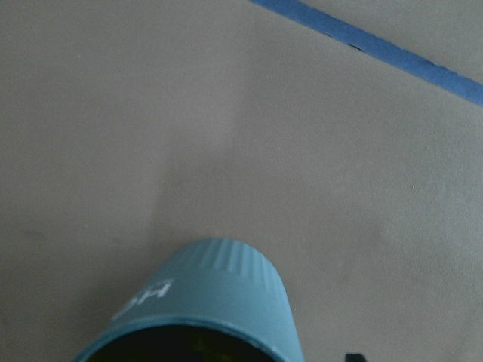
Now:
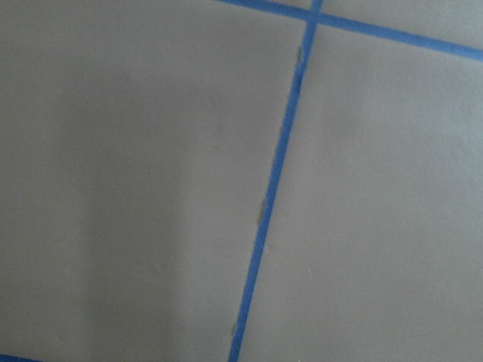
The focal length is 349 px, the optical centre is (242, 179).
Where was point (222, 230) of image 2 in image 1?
out of view
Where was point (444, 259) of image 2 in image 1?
out of view
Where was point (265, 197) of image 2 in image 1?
out of view
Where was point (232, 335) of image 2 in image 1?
out of view
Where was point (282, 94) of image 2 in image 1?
out of view
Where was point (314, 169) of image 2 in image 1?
out of view
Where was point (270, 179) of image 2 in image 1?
out of view
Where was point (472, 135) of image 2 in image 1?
out of view
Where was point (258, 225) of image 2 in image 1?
out of view
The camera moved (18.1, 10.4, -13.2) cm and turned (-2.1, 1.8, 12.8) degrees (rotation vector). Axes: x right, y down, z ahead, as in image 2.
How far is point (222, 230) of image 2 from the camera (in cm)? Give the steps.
Match in image 1: out of view, so can't triangulate
Depth ~ 35.2 cm
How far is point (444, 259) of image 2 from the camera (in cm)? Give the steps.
Match in image 1: out of view, so can't triangulate
Depth ~ 36.2 cm
